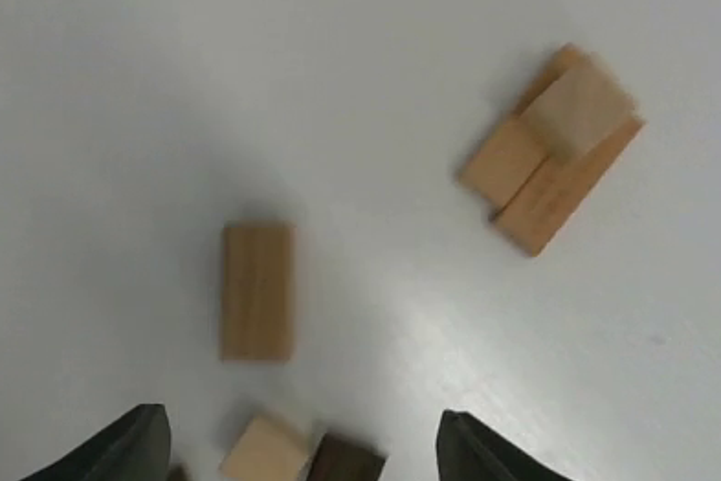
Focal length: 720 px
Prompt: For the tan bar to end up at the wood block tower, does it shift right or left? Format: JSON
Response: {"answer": "right"}

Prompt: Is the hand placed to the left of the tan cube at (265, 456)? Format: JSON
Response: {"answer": false}

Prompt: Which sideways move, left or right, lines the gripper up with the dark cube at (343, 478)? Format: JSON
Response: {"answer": "right"}

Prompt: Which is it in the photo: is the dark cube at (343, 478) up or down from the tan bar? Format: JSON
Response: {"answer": "down"}

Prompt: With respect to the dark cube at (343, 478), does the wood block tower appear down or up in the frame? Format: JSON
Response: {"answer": "up"}

